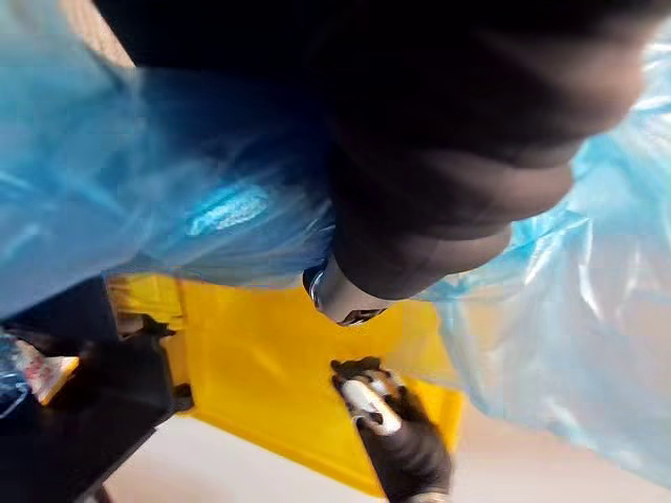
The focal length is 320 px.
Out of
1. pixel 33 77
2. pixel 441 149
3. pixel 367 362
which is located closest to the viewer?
pixel 441 149

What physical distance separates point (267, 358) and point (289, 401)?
0.208 ft

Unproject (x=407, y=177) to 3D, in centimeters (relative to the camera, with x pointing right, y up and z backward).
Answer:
(1.4, 1.9, -7.1)

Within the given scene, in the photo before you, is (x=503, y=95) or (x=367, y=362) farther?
(x=367, y=362)

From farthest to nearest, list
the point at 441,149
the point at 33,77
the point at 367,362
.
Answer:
the point at 367,362 > the point at 33,77 > the point at 441,149

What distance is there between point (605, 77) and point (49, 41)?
0.141 m

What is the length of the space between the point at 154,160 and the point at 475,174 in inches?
3.37

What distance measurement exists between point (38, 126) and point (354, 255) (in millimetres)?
93

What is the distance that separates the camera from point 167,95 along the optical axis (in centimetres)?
7.7

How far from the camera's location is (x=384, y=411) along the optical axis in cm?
25.8

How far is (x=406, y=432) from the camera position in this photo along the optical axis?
0.846 ft

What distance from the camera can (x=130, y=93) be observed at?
79mm

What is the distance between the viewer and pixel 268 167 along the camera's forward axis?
0.084m

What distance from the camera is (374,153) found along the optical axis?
0.068 meters

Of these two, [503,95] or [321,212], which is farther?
[321,212]

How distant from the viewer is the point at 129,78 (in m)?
0.077

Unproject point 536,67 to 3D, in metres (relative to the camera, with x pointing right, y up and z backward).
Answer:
(0.038, 0.038, -0.061)

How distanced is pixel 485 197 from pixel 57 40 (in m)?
0.126

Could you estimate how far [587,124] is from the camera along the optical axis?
6.1 centimetres

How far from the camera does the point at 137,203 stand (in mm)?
96

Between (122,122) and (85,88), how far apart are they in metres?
0.013

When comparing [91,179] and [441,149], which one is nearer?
[441,149]

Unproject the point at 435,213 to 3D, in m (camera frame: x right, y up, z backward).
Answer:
(0.022, 0.012, -0.075)
